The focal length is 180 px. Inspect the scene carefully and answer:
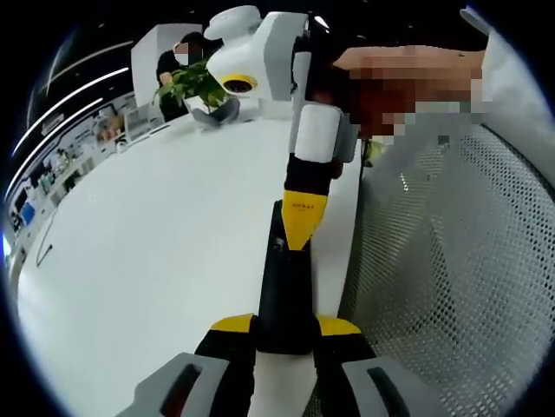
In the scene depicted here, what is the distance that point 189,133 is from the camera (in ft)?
1.659

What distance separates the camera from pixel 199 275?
14.9 cm

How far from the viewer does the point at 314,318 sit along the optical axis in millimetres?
98

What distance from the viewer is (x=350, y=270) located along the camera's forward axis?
0.165 meters

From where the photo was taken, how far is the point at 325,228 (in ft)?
0.611

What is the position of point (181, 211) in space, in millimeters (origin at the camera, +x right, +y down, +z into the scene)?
(-139, -15, 214)

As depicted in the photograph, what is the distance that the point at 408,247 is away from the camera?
128mm

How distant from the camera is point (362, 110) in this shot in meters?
0.091

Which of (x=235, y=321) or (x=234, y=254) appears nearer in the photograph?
(x=235, y=321)

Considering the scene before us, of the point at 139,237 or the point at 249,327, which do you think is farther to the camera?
the point at 139,237

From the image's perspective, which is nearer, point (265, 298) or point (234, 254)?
point (265, 298)

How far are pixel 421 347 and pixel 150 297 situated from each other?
0.724 ft

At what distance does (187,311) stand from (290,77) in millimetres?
191

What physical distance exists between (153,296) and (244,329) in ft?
0.372

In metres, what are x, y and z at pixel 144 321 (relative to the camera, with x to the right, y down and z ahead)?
(-0.128, 0.088, 0.109)

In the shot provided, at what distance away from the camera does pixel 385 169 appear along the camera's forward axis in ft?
0.651

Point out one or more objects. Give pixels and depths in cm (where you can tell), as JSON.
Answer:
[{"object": "potted plant", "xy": [192, 85], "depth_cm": 42.9}, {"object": "long black remote", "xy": [283, 278], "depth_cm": 12.9}, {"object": "white table", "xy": [156, 243], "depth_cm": 17.5}, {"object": "grey mesh chair", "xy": [451, 269]}]

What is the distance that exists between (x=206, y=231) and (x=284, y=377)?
0.160m
